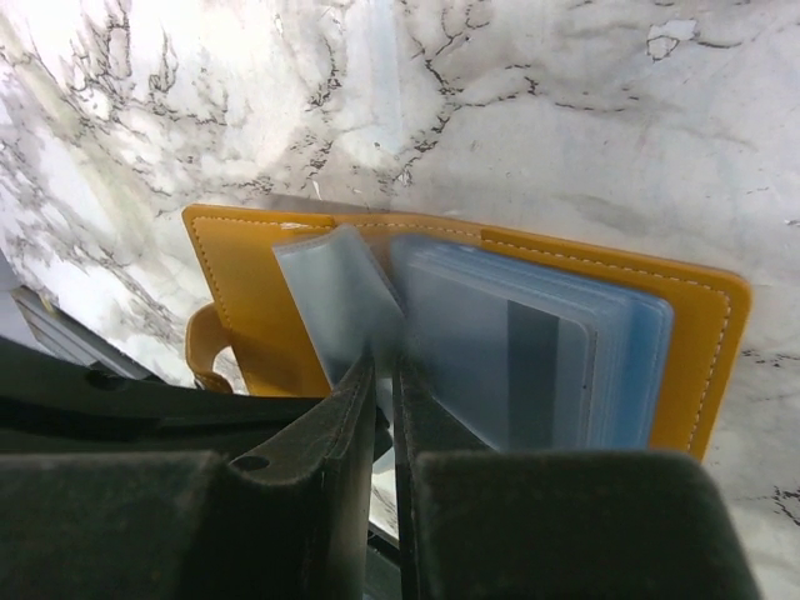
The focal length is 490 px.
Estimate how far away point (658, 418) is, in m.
0.109
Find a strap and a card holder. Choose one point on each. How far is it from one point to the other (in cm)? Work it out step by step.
Strap: pixel (206, 336), depth ≈ 18.2 cm
Card holder: pixel (234, 240), depth ≈ 15.4 cm
Offset in the image plane ≈ 3.8 cm
Depth offset = 18.2 − 15.4 = 2.8 cm
Total distance = √(offset in the image plane² + depth offset²) = √(3.8² + 2.8²) = 4.7 cm
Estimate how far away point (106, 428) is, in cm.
11.2
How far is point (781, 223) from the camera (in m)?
0.085
